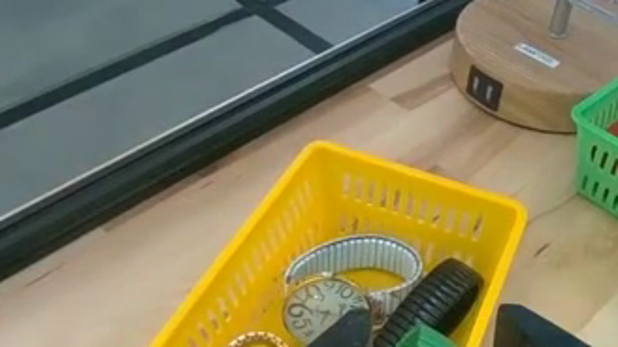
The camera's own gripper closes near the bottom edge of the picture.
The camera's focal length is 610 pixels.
<question>Say whether the arm needs to shift left or right to align with the yellow bin at pixel column 345, row 193.</question>
<answer>left</answer>
<question>Give me the range from the camera to the yellow bin at pixel column 345, row 193.</question>
<answer>31.4cm</answer>
